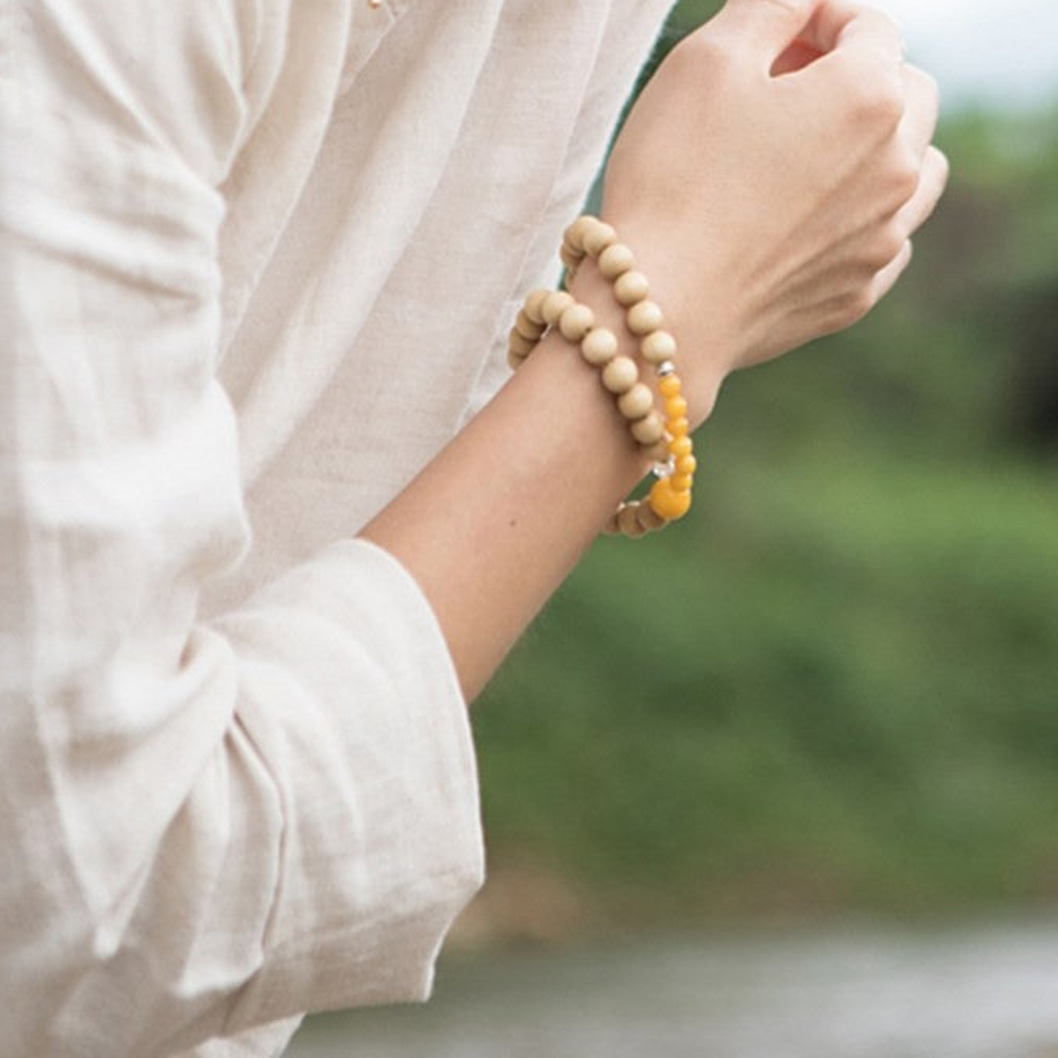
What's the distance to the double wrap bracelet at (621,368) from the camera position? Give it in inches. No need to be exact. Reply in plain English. The scene depth at the double wrap bracelet at (621,368) is 35 inches.
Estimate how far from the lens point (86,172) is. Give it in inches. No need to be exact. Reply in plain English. From the lens, point (86,172) is about 31 inches away.
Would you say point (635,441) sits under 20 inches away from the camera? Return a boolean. False
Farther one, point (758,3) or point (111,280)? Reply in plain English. Looking at point (758,3) and point (111,280), the one further back is point (758,3).
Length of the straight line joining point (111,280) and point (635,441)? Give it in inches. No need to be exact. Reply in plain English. A string stretched from point (111,280) to point (635,441) would measure 7 inches.
